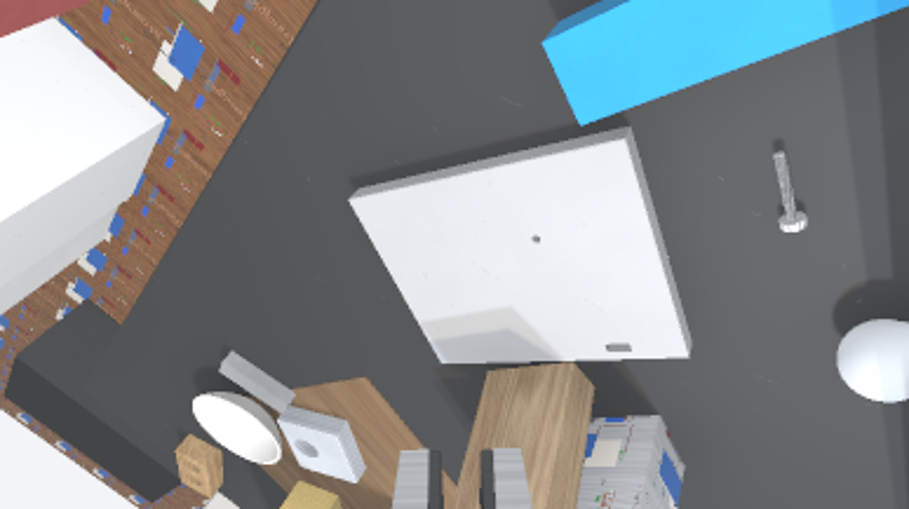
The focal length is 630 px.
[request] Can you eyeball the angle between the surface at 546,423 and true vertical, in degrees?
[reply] 15 deg
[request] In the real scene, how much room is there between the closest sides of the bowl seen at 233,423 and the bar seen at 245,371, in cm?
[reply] 1.4 centimetres
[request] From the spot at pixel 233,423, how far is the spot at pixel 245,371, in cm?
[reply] 10.2 centimetres
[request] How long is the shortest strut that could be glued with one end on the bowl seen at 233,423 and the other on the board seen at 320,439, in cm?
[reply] 0.7 centimetres
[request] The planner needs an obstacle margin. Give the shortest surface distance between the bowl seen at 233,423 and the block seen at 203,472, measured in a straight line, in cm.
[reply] 7.3 centimetres
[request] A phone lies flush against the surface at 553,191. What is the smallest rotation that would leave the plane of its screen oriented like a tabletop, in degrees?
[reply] 0 deg
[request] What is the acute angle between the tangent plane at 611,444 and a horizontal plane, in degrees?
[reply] 90 deg
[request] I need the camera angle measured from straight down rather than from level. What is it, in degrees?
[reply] 44 deg
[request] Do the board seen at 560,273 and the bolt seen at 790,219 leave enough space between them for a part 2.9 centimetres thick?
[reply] yep
